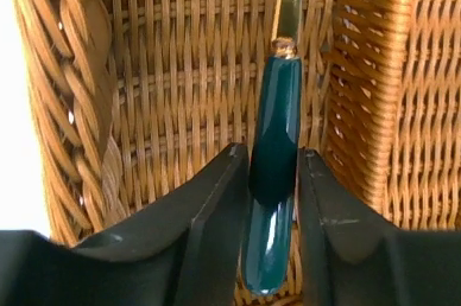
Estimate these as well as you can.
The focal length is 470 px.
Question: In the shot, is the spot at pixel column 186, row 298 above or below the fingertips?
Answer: below

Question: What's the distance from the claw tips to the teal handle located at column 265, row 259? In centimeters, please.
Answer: 3.2

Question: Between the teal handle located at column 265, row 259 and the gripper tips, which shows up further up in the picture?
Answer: the gripper tips

